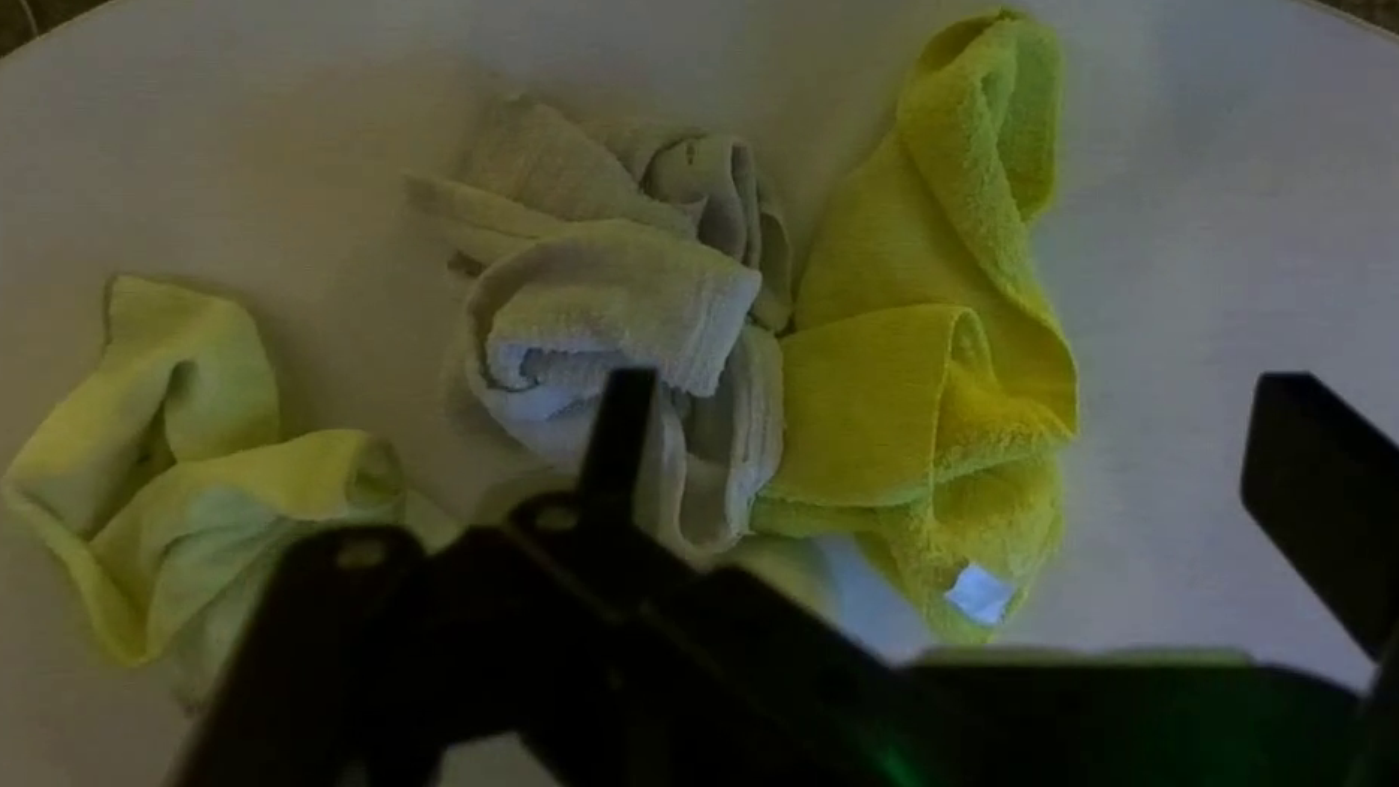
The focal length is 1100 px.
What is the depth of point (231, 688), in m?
0.089
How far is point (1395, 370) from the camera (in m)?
0.424
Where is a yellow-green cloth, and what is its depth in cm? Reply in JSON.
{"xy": [928, 358], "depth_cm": 38.5}
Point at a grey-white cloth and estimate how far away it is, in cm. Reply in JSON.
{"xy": [608, 220], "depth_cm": 42.1}
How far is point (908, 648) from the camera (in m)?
0.468
